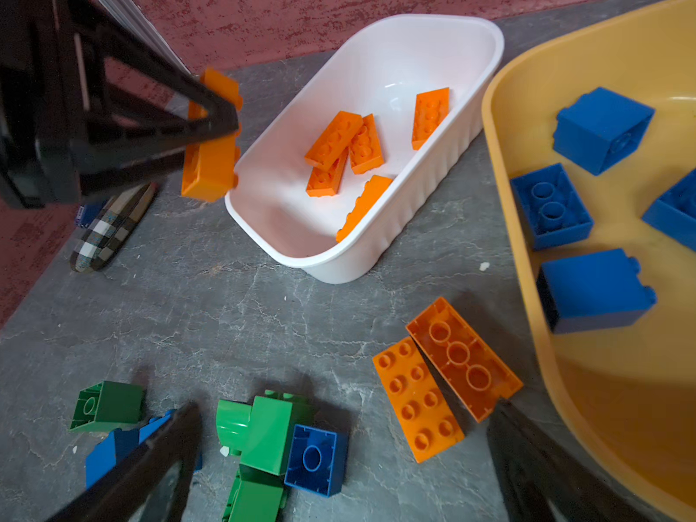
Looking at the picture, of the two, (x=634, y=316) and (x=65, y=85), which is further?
(x=634, y=316)

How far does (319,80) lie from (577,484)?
325 mm

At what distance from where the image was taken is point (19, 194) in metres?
0.12

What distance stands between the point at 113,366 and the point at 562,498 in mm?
409

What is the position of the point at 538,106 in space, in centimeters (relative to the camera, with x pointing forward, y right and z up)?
(22.5, 14.5, 11.1)

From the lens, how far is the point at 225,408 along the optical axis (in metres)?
0.21

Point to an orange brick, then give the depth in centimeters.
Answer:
[208,175], 15.8 centimeters

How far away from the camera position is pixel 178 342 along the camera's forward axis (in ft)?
0.99

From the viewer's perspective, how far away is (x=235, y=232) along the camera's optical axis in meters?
0.34

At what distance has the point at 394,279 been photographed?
24.1cm

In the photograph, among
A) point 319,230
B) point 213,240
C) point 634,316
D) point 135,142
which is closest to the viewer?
point 135,142

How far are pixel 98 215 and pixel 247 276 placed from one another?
29.1 centimetres

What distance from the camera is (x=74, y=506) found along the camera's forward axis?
60mm

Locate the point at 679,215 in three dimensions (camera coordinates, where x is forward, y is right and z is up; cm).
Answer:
(16.4, 18.1, 2.3)

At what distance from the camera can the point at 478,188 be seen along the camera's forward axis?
0.807ft

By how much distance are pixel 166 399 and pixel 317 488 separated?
0.18 meters

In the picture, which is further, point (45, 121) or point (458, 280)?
point (458, 280)

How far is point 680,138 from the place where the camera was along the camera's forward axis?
201 mm
